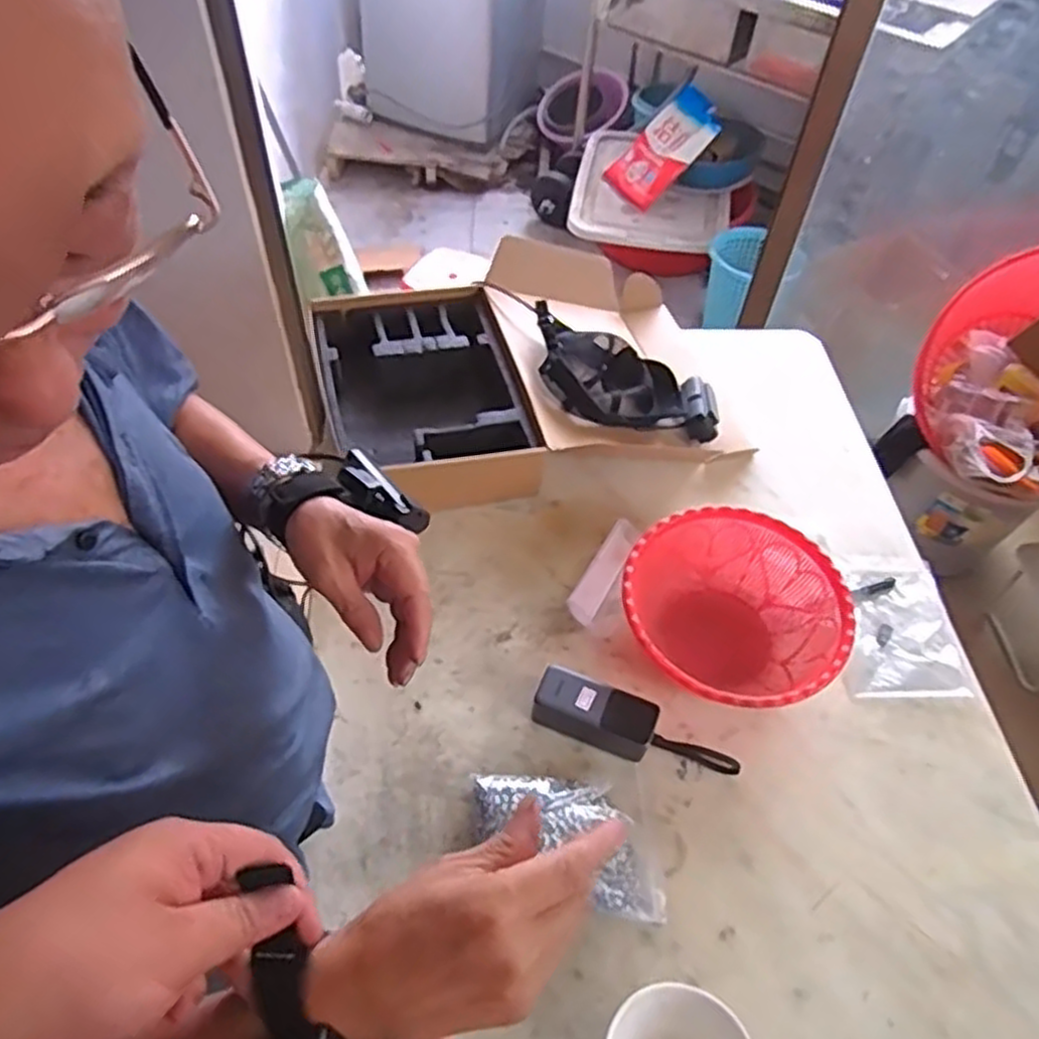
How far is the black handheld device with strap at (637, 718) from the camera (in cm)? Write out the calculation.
Edge pixels: (536, 691), (740, 770)
Physical size ≈ 24.2 cm
Size in pixels = √((740 − 536)² + (770 − 691)²) = 219 px
Focal length ≈ 760 px
Depth = focal length × physical size / size in pixels = 760 × 24.2 / 219 = 84.0 cm
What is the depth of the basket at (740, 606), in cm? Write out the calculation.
Edge pixels: (622, 603), (853, 603)
Physical size ≈ 27.7 cm
Size in pixels = 853 − 622 = 231 px
Depth = focal length × physical size / size in pixels = 760 × 27.7 / 231 = 91.1 cm
